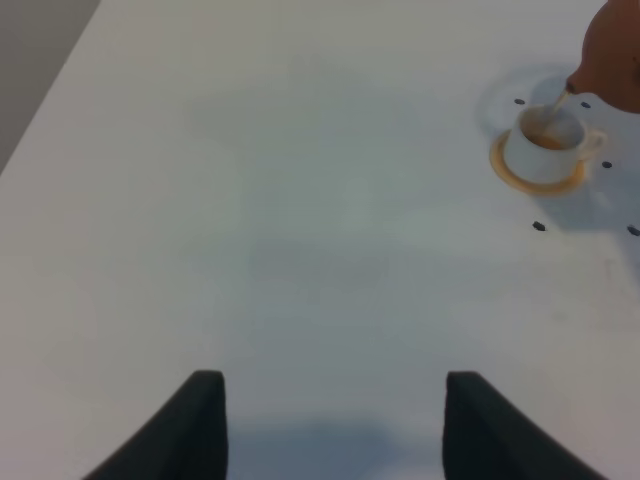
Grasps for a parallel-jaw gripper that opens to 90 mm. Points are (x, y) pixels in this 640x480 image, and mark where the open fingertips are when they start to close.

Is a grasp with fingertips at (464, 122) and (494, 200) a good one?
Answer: No

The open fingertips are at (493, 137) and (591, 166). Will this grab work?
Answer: Yes

